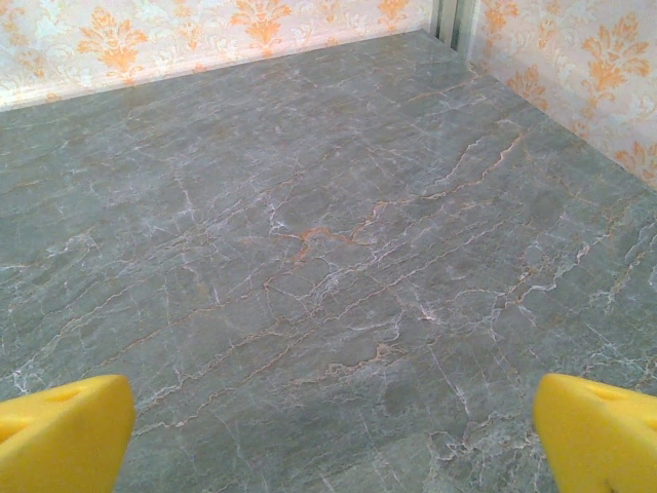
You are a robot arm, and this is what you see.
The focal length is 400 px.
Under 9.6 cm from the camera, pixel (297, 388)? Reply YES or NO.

NO

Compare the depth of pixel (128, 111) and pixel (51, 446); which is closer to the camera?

Pixel (51, 446)

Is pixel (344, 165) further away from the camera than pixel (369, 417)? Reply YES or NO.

YES

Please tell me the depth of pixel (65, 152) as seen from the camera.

Roughly 31 cm

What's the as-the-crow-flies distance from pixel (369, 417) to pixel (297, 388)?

Roughly 3 cm

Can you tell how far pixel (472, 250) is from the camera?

Roughly 22 cm

